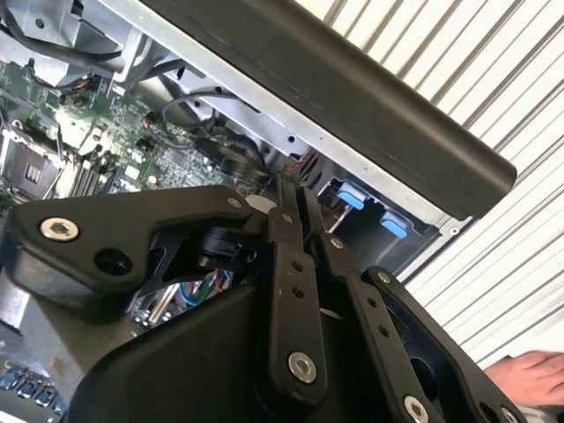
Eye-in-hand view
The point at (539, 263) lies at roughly 369 mm from the camera.
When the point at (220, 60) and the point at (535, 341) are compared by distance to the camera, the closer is the point at (220, 60).
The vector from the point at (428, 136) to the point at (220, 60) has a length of 108 mm.
